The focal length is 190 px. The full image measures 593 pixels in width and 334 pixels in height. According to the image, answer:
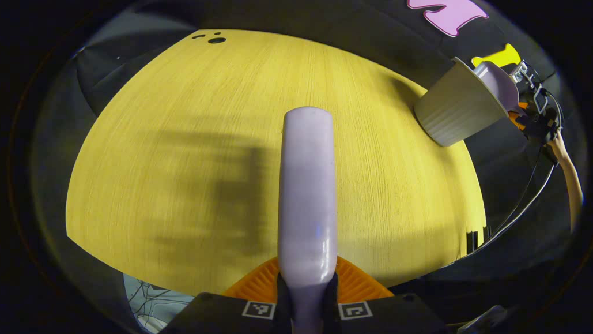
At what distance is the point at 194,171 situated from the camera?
22.3cm

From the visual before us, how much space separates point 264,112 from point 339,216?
0.720 ft

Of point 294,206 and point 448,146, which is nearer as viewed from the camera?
point 294,206

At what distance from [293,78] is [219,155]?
0.807ft

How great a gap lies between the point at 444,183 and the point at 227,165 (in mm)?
472

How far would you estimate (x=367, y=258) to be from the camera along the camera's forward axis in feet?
0.747

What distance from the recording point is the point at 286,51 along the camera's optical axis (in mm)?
404

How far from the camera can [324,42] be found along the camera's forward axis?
1.556 feet

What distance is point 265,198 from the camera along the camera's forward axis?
23.3cm

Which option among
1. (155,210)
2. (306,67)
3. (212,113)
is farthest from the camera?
(306,67)

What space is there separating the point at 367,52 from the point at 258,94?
1.495 ft

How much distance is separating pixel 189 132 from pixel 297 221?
236mm

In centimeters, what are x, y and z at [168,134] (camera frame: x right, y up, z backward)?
(-19.9, 5.9, -23.3)

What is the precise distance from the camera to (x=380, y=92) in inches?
16.55

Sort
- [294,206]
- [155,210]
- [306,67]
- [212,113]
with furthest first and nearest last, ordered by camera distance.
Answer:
1. [306,67]
2. [212,113]
3. [155,210]
4. [294,206]

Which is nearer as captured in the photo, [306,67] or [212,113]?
[212,113]

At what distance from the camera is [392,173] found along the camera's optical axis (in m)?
0.308

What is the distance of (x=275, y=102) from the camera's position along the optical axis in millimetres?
307

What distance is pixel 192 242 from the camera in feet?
0.603

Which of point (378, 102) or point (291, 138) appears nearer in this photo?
point (291, 138)

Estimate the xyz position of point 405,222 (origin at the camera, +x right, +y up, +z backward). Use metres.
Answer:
(0.193, -0.111, -0.271)

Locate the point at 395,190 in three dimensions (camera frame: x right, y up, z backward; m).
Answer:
(0.177, -0.047, -0.294)

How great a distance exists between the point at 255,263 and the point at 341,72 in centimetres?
49.7
